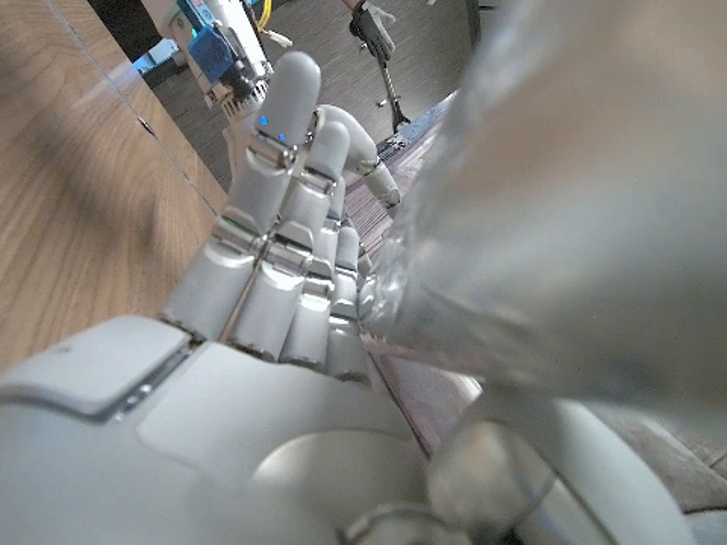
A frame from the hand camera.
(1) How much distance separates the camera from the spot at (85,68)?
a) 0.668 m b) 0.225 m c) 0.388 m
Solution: c
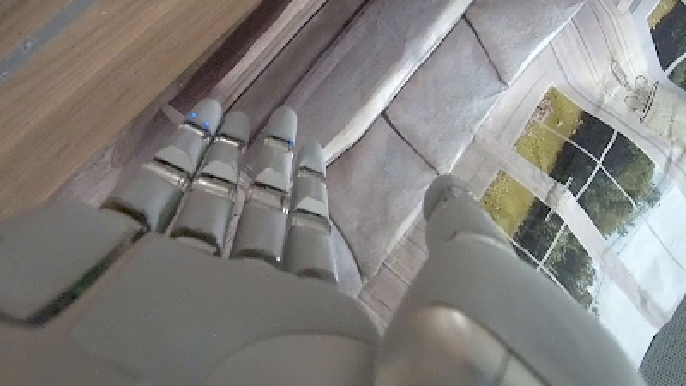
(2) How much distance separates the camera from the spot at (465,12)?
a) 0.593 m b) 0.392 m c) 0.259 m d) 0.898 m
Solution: a
